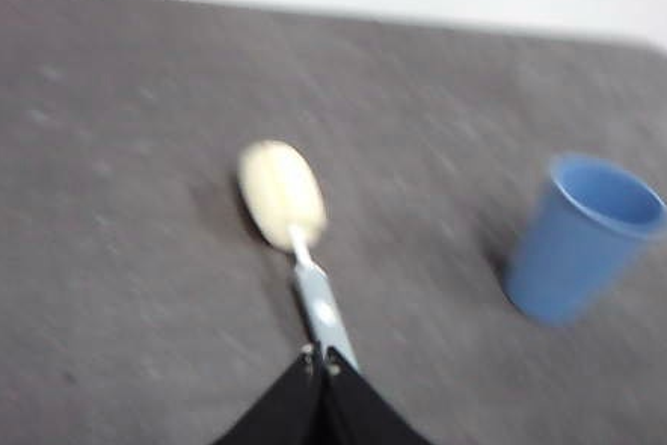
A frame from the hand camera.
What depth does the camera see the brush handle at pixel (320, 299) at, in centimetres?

43.8cm.

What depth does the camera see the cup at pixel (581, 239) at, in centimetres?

45.2cm.

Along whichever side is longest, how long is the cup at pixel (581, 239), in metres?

0.123m.

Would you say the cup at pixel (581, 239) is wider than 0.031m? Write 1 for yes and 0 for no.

1

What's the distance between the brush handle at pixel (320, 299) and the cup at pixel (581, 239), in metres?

0.177m.

